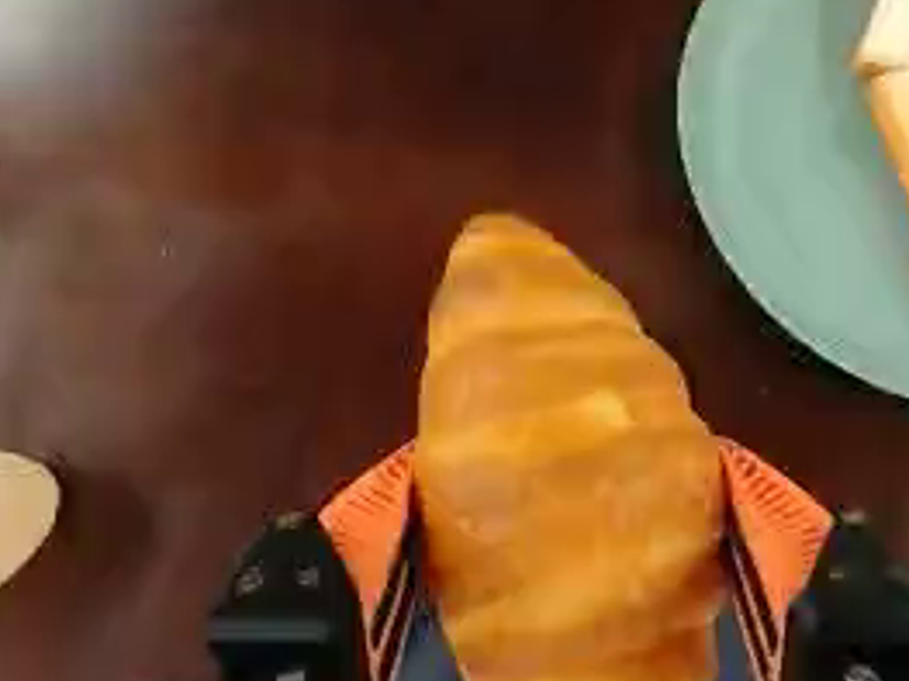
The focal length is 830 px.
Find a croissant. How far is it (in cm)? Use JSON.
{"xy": [565, 458], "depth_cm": 15.9}
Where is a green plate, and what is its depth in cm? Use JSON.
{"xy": [803, 209], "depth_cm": 36.2}
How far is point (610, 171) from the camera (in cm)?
37.0
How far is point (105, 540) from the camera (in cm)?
32.6
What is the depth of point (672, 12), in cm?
39.0
